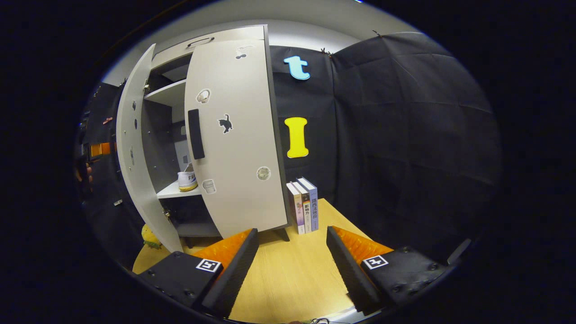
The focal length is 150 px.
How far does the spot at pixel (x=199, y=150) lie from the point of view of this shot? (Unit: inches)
The distance from the camera to the spot at pixel (x=199, y=150) comes out to 13 inches.
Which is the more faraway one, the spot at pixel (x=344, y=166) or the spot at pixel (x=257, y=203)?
Of the pair the spot at pixel (x=344, y=166) and the spot at pixel (x=257, y=203), the one farther out is the spot at pixel (x=344, y=166).
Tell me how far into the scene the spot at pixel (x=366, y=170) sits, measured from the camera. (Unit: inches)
The image puts the spot at pixel (x=366, y=170) at a depth of 36 inches.
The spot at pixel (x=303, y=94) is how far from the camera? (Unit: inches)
The image puts the spot at pixel (x=303, y=94) at a depth of 36 inches.
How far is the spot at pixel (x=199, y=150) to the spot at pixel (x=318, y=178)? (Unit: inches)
The distance separating the spot at pixel (x=199, y=150) and the spot at pixel (x=318, y=178) is roughly 37 inches.
